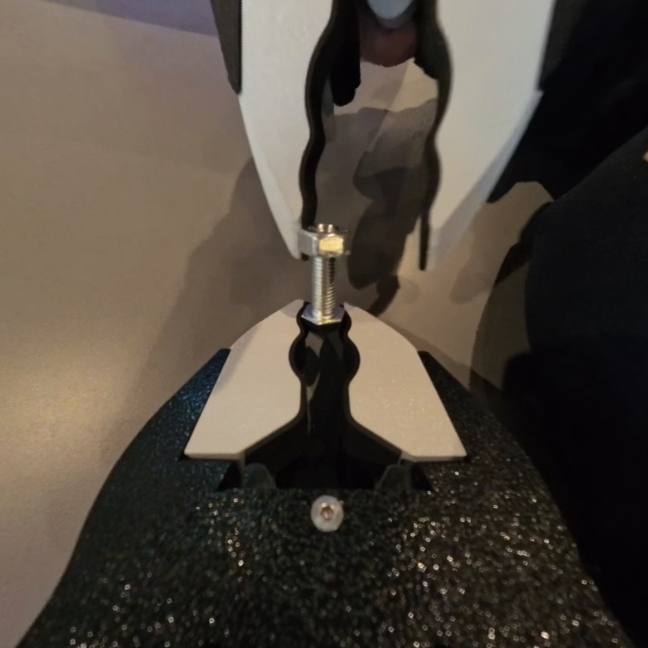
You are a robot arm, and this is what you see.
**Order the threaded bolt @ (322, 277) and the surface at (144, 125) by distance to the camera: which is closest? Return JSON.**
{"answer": "threaded bolt @ (322, 277)"}

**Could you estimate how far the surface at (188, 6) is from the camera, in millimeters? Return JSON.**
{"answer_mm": 206}

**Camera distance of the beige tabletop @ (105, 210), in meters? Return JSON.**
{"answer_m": 0.158}

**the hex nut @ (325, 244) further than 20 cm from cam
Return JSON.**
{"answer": false}

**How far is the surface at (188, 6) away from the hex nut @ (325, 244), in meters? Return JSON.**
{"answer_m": 0.263}

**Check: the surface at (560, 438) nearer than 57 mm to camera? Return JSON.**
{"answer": false}

